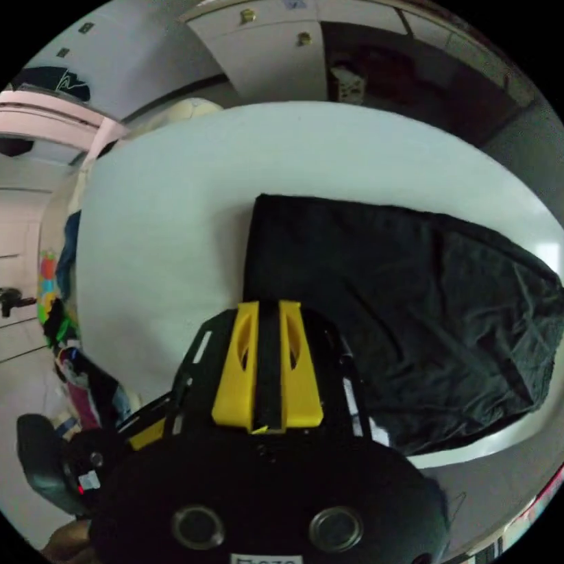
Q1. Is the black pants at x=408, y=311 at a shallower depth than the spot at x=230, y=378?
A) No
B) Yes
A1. A)

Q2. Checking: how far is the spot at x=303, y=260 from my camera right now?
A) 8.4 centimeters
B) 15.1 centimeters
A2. B)

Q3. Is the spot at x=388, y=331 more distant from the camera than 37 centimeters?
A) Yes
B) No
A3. B)

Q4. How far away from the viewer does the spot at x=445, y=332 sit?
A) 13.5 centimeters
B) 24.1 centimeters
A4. A)

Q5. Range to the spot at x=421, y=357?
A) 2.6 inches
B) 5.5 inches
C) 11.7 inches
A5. B)

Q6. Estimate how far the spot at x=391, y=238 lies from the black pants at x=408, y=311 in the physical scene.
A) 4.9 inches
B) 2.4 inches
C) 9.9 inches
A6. B)

